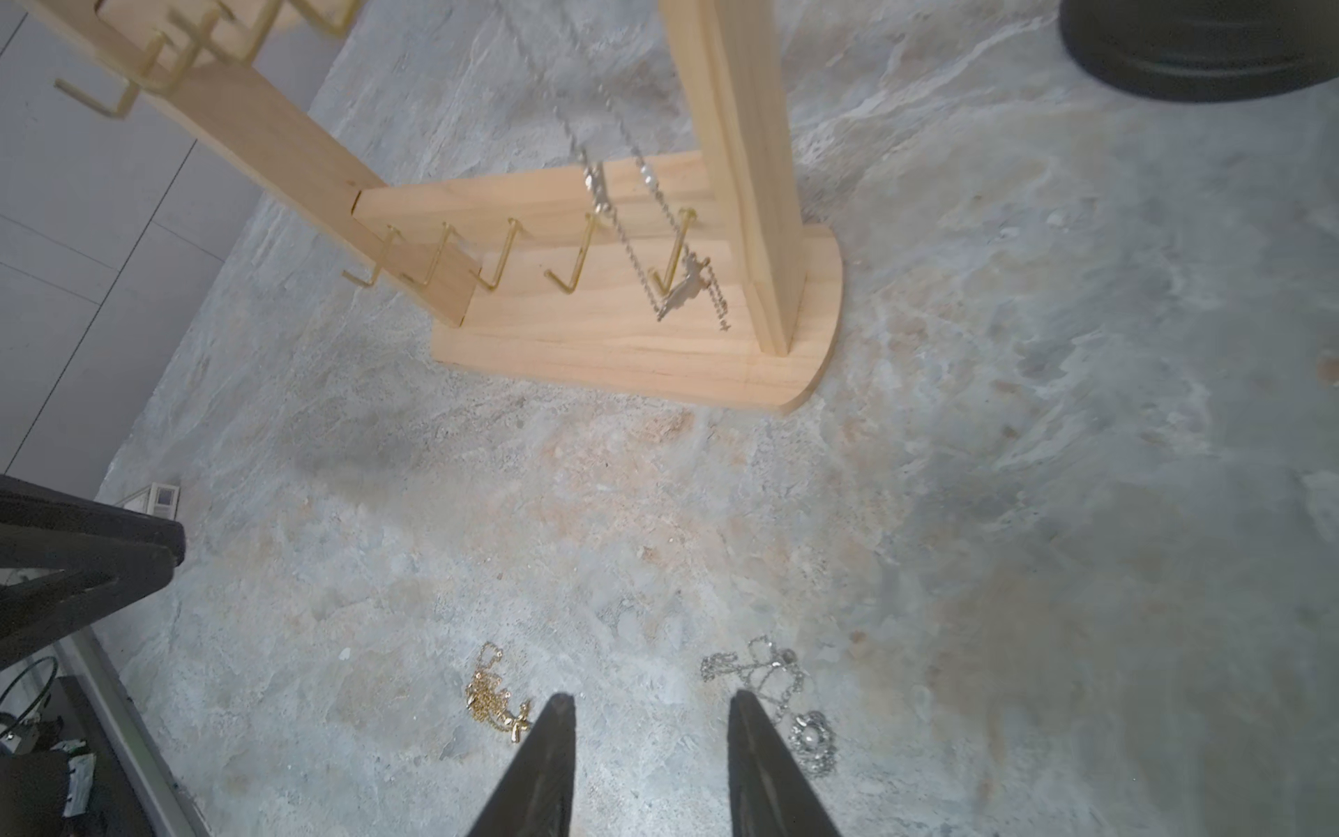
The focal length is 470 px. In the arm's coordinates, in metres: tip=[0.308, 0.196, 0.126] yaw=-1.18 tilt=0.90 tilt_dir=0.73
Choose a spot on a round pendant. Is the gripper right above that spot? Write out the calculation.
Round pendant: pixel (812, 737)
Spot straight below the gripper: (760, 676)
Error right in the image ≈ 0.018 m
Error up in the image ≈ -0.019 m
Image right, in the arm's axes = (cos(yaw), sin(yaw)) = (cos(-1.18), sin(-1.18)) = (0.381, -0.925)
Image up, in the arm's axes = (-sin(yaw), cos(yaw)) = (0.925, 0.381)
Move = error right × image right + error up × image up = 0.018 × (0.381, -0.925) + (-0.019) × (0.925, 0.381) = (-0.011, -0.024) m
Target = tip + move = (0.308, 0.196) + (-0.011, -0.024) = (0.297, 0.172) m
Length of the move = √((-0.011)² + (-0.024)²) = 0.026 m
Lined up (within 0.02 m)? 0.026 ≥ 0.02, so no
